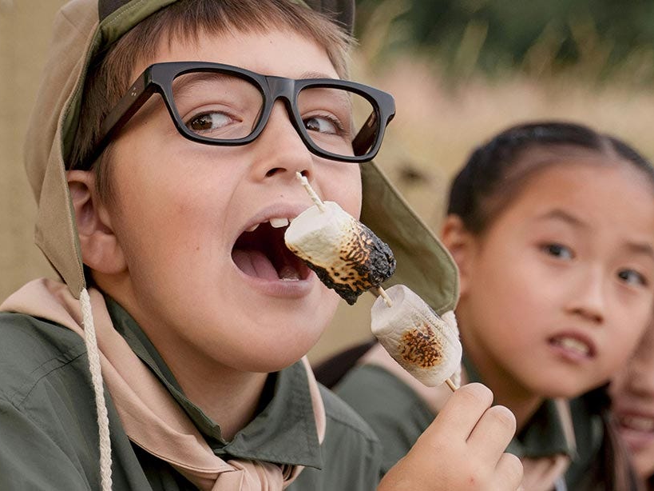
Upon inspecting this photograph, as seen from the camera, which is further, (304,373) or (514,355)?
(514,355)

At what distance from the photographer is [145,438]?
6.15 feet

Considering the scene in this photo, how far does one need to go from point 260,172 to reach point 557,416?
162cm

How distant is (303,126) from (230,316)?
35cm

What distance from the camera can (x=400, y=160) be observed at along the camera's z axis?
14.7ft

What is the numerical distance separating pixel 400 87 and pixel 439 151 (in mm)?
1998

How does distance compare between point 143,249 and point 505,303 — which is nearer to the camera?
point 143,249

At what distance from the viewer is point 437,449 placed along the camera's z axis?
1.90m

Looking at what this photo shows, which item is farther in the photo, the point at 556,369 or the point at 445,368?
the point at 556,369

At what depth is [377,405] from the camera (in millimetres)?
2798

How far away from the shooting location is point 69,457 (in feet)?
5.75

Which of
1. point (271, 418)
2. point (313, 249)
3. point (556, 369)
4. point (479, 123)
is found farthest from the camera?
point (479, 123)

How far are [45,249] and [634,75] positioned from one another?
9.79 meters

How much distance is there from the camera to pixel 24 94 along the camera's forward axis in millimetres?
3080

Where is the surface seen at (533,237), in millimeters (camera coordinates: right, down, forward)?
(544, -22, 2968)

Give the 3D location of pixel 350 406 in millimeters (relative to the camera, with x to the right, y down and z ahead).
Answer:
(58, 403, 2799)

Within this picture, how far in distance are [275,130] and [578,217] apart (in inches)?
51.3

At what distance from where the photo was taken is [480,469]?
1.91m

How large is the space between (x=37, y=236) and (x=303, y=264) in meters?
0.49

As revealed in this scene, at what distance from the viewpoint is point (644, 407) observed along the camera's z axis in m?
3.52

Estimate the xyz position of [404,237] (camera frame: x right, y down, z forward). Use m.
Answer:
(0.16, -0.02, 2.38)

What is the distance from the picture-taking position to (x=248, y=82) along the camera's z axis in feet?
6.16

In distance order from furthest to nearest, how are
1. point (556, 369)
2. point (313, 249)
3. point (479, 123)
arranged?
point (479, 123) > point (556, 369) > point (313, 249)
